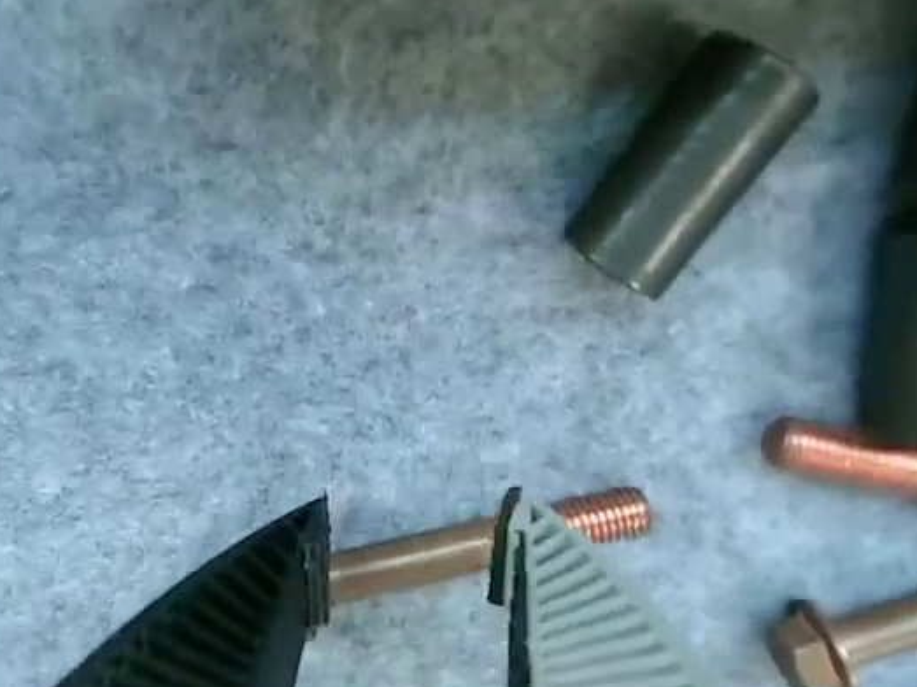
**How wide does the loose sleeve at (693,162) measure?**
1.7 centimetres

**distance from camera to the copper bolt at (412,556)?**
14.5 centimetres

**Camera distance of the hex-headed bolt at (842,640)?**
14.7 centimetres

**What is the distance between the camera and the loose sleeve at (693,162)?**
10.7 centimetres

